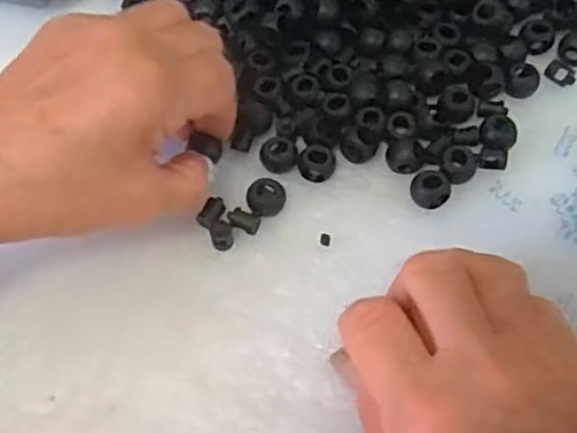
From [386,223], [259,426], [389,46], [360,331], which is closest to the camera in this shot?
[360,331]

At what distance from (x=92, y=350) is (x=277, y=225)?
0.097m

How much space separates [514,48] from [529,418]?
0.209 m

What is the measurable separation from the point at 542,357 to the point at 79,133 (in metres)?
0.169

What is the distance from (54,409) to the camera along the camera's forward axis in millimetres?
281

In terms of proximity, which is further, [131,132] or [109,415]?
[109,415]

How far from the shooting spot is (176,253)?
311 mm

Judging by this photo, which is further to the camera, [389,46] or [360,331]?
[389,46]

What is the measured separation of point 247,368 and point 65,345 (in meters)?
0.079

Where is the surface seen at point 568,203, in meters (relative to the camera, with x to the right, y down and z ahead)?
(0.125, -0.006, 0.315)

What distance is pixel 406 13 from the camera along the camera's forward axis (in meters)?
0.365

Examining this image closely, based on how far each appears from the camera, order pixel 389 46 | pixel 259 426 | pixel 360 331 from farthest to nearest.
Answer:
pixel 389 46, pixel 259 426, pixel 360 331

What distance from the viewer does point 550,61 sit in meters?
0.353

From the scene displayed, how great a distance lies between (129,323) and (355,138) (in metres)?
0.131

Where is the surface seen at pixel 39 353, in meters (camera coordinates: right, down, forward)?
(-0.106, 0.058, 0.292)

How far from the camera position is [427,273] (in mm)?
243

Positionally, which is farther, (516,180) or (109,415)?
(516,180)

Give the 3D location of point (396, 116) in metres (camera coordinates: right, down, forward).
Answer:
(0.051, -0.047, 0.329)

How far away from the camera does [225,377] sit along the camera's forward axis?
285 millimetres

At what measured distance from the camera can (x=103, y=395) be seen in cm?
28.3

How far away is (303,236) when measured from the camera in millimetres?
315

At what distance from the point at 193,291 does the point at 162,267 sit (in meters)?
0.019

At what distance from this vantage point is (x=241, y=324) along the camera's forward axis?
295 mm
